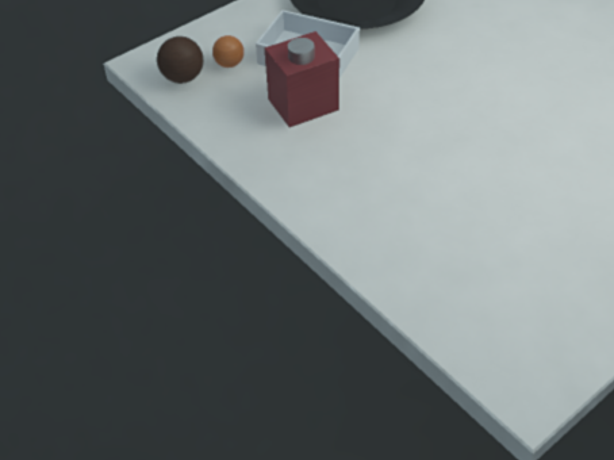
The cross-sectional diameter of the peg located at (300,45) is 2.9 centimeters.
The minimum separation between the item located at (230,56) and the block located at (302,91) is 6.5 centimeters.
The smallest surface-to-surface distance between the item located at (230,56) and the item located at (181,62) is 1.4 centimeters.
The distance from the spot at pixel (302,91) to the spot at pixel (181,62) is 15.5 centimeters.
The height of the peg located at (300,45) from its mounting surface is 1.5 centimeters.
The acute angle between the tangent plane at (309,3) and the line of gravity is 66°.
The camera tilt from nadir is 41°.
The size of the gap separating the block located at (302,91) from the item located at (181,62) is 8.6 centimeters.
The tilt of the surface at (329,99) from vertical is 0°.
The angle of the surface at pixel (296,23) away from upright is 0°.
